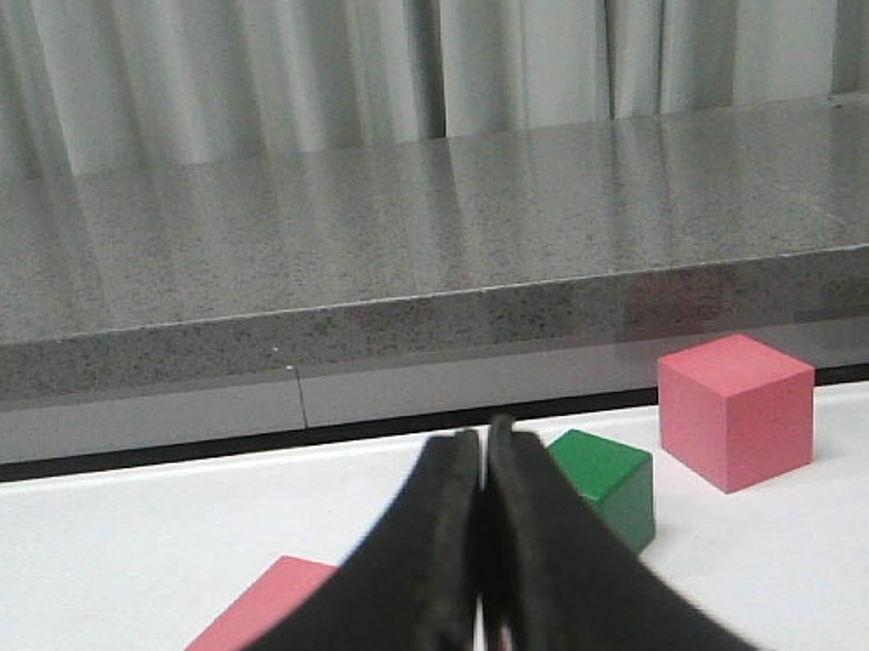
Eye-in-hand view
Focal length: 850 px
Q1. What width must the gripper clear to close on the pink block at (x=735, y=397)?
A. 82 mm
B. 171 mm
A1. A

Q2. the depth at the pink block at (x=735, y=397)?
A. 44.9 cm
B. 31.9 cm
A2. A

